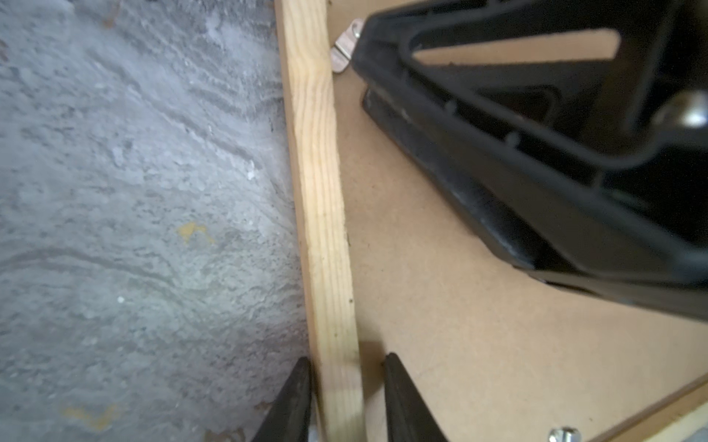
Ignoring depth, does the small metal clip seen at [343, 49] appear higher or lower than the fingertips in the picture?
The small metal clip seen at [343, 49] is higher in the picture.

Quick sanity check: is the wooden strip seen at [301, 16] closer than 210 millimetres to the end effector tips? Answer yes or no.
yes

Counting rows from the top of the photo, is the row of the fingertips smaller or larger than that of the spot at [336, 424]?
The row number is smaller for the fingertips.

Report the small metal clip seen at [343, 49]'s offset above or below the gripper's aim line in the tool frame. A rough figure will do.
10 centimetres up.

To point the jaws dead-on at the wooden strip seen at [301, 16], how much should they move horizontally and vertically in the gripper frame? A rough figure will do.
1 centimetre left, 11 centimetres up.

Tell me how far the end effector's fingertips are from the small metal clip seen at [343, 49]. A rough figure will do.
Approximately 12 centimetres.

